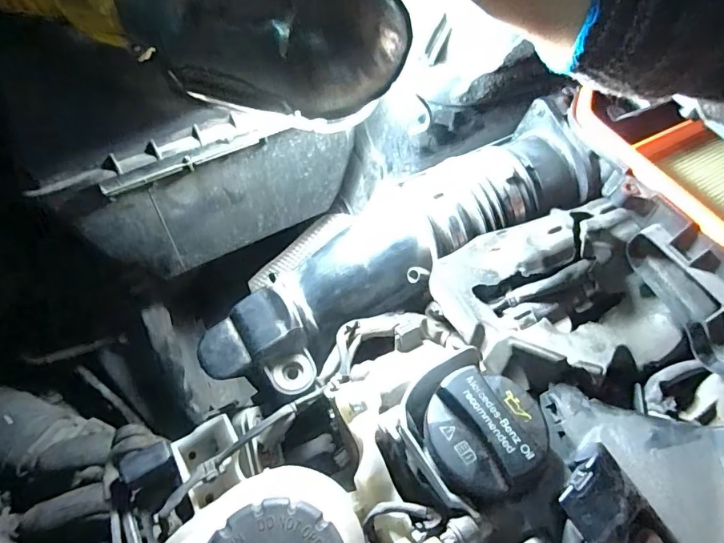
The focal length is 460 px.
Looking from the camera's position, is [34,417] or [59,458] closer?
[59,458]

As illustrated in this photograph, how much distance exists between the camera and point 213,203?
35.5 cm

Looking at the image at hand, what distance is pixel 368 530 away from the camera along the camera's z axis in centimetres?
23.8

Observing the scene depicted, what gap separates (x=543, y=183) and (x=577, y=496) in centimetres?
21.0

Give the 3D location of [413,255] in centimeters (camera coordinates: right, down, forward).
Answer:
(3.5, -1.0, 30.8)

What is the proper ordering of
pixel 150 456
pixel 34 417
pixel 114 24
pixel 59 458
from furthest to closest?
pixel 34 417 > pixel 59 458 > pixel 150 456 > pixel 114 24

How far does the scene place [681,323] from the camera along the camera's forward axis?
30.3 cm

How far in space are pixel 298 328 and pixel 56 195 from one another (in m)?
0.161

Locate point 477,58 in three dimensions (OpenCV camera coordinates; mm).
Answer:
(87, -159, 344)

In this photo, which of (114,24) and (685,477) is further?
(114,24)

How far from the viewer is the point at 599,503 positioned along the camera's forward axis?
8.02 inches

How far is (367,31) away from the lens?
8.80 inches

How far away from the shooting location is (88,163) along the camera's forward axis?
28.3 centimetres

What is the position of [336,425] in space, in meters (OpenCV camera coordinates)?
(-0.018, 0.115, 0.348)

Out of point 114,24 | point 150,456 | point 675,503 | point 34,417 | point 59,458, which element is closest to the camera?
point 675,503

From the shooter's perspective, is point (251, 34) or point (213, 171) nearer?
point (251, 34)

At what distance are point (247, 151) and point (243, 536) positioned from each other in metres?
0.234

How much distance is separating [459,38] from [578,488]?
30.8cm

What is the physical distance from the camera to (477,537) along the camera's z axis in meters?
0.209

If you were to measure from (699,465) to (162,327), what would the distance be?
43.3cm

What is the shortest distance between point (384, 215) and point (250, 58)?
131 millimetres

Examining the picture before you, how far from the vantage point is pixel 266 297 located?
31.4 centimetres

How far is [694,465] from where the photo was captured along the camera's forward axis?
23.4cm
